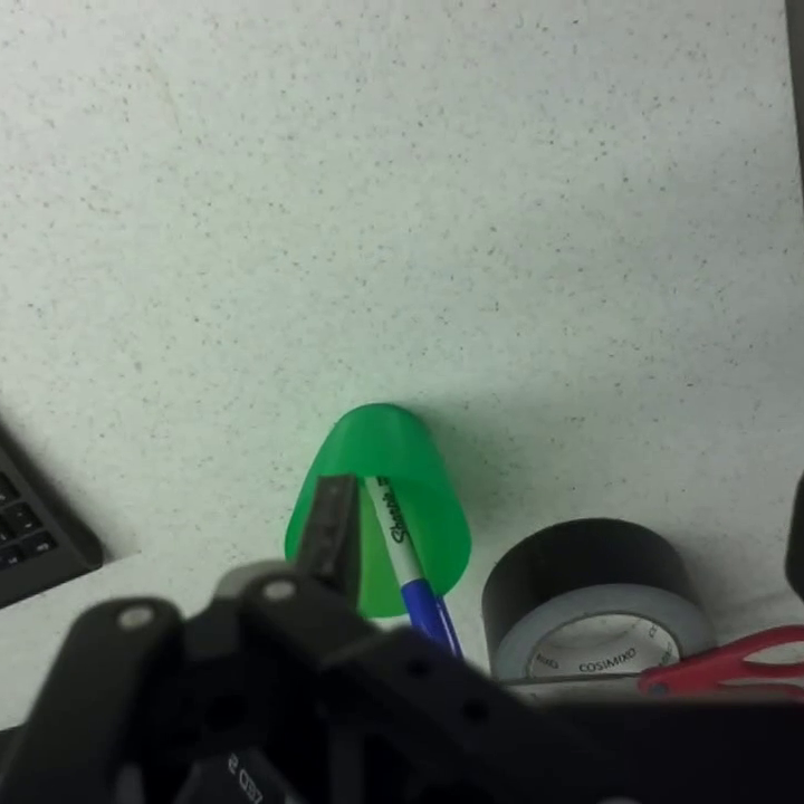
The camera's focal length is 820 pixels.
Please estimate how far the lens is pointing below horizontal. 60°
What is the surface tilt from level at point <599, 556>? 89°
